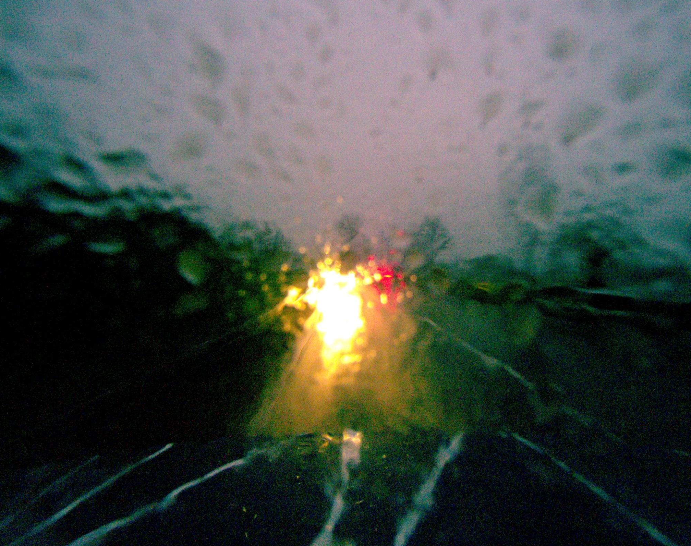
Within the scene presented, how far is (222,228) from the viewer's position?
3931 centimetres

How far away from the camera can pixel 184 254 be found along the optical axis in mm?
16143

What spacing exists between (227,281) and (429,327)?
473 inches

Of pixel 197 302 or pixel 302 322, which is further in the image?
pixel 197 302

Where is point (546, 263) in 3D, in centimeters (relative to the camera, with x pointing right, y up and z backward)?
(756, 34, -1146)

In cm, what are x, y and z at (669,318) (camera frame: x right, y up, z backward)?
(643, -91, -595)

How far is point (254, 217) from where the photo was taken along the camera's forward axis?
211 ft

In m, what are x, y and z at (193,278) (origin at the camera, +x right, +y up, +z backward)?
(-6.50, -0.26, -13.62)

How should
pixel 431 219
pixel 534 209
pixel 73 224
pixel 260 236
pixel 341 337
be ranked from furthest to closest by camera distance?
pixel 260 236
pixel 431 219
pixel 534 209
pixel 73 224
pixel 341 337

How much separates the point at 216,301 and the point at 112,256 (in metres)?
3.89

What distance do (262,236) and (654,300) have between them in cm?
5920

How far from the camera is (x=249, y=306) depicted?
15.5 metres

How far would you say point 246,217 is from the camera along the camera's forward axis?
209ft

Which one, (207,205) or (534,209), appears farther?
(207,205)

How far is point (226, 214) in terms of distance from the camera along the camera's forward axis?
39976 millimetres

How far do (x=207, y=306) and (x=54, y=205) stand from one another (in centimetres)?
744

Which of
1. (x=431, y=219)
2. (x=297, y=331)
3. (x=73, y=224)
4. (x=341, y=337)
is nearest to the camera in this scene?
(x=341, y=337)

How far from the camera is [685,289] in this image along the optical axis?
721 inches

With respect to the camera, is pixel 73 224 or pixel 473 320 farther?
pixel 73 224

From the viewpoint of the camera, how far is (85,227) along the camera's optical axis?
11.0 metres

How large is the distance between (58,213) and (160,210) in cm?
788

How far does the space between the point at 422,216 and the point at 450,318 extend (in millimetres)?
22009

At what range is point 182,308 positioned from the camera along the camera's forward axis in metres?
10.6
